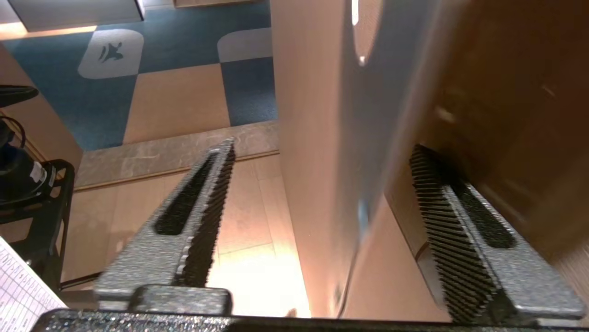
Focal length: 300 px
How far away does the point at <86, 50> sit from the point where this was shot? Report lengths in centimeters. 220.1
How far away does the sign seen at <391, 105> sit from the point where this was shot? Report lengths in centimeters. 19.0
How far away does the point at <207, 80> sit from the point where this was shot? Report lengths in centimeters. 186.2
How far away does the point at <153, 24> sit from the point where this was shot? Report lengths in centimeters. 248.1
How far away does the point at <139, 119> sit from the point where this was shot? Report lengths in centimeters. 162.0
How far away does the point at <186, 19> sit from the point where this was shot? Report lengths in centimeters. 252.5
